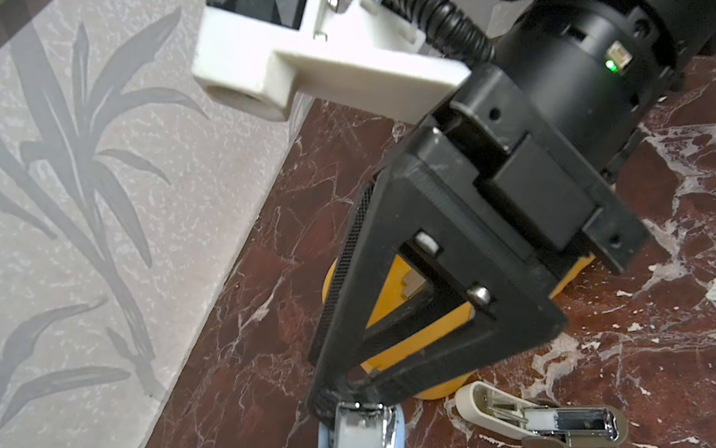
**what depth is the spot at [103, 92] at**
It's roughly 0.549 m from the lens.

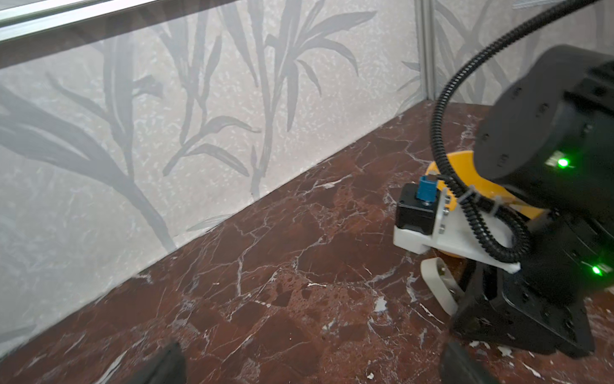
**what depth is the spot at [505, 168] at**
It's roughly 0.147 m from the lens.

